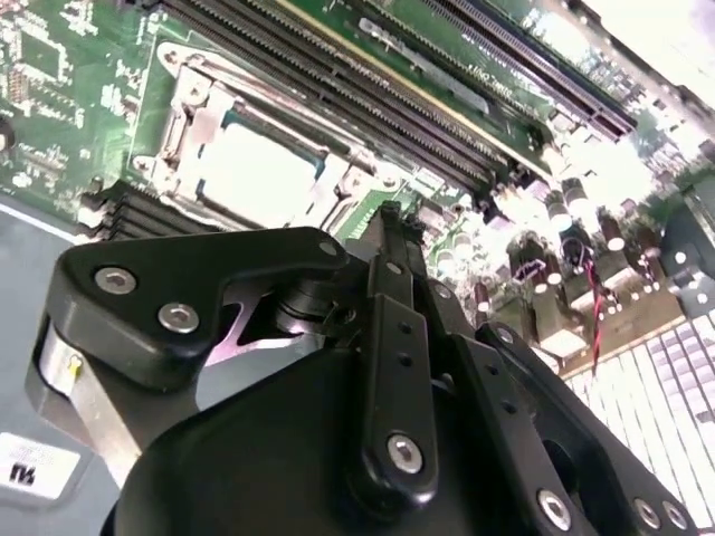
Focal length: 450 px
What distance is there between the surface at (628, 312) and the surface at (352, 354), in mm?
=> ~156mm
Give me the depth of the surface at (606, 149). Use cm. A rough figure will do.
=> ~16cm
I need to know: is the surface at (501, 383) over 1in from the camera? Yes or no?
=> yes
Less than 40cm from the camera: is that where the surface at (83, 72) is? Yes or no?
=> yes
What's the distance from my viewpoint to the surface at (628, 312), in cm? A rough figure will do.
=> ~19cm
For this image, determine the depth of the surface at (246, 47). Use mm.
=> ~149mm
